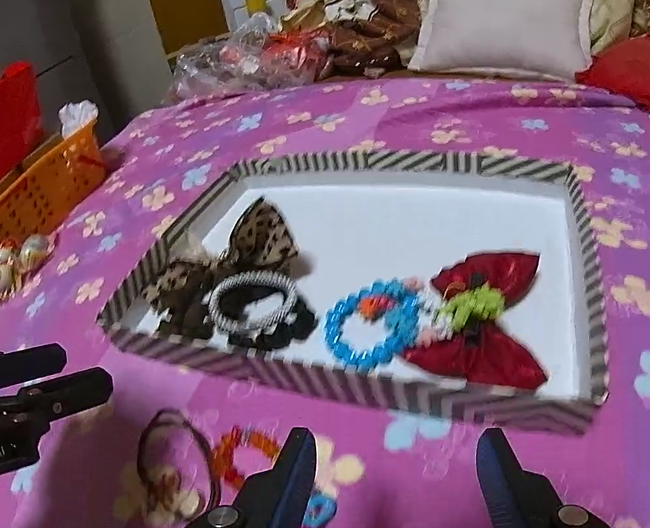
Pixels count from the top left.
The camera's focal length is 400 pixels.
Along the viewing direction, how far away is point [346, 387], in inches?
About 7.5in
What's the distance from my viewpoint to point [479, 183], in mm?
About 325mm
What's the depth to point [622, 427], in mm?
About 149mm
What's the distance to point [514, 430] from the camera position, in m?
About 0.168m
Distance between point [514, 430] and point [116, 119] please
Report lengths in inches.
About 78.1in
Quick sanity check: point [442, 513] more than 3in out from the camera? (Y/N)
Y
